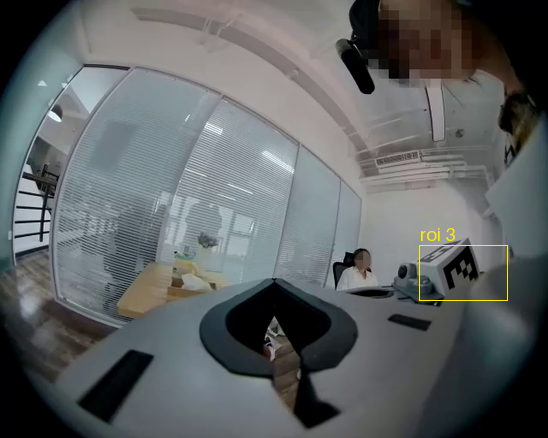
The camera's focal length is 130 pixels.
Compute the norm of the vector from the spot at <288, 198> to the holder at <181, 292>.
approx 1.21 meters

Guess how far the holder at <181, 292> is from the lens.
The camera is 0.44 meters from the holder at <181, 292>.

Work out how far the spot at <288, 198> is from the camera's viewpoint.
1.38 meters from the camera.

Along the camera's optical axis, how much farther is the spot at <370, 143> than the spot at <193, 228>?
Estimated 1.14 meters.

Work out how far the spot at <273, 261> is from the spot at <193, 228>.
approx 0.81 meters

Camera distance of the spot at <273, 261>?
Maybe 1.27 meters.

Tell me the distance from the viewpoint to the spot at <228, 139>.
1.04 meters.

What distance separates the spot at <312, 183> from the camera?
I'd say 1.59 meters.

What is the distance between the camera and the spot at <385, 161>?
Close to 1.96 meters.

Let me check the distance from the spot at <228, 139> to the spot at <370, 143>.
2.67 meters

